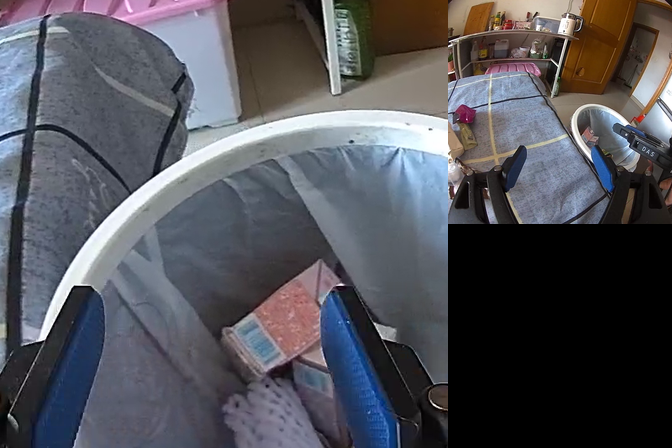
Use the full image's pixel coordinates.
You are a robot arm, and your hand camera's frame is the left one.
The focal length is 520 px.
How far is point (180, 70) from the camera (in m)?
0.52
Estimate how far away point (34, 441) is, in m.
0.07
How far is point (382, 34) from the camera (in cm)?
114.8
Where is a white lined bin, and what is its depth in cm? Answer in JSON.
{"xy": [381, 123], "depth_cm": 24.8}
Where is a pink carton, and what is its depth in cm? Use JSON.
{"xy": [288, 321], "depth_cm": 26.4}
